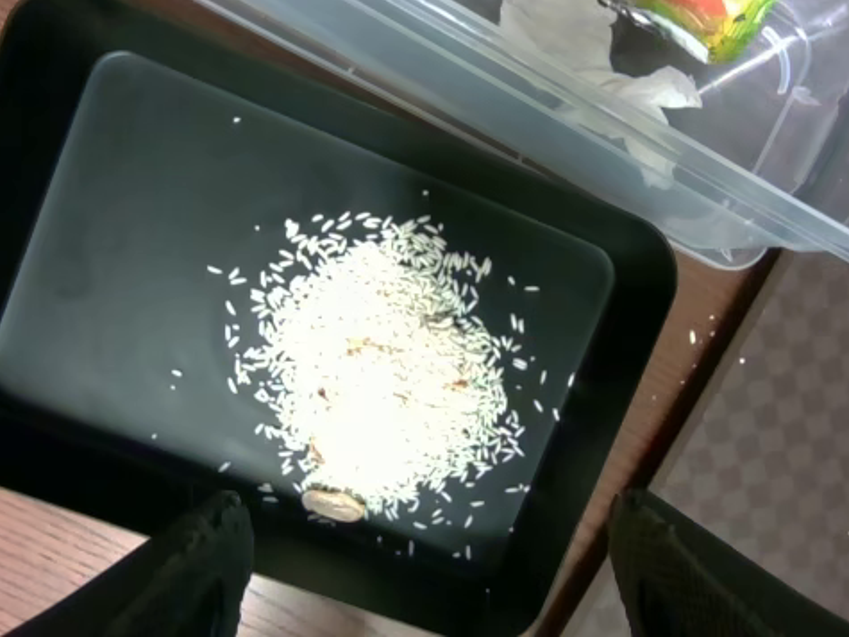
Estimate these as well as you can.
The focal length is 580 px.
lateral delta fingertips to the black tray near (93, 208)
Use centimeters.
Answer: The side offset from the fingertips to the black tray near (93, 208) works out to 14.4 centimeters to the left.
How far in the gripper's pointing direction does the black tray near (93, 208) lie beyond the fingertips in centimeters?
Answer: Measured along the approach axis, the fingertips are short of the black tray near (93, 208) by 17.4 centimeters.
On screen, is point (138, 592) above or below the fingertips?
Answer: In the picture, point (138, 592) is below the fingertips.
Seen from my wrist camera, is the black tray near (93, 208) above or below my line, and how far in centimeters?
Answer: Seen from the wrist camera, the black tray near (93, 208) sits off the gripper axis vertically, at 0.4 centimeters up.
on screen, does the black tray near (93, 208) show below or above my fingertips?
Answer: The black tray near (93, 208) appears above the fingertips in the photo.
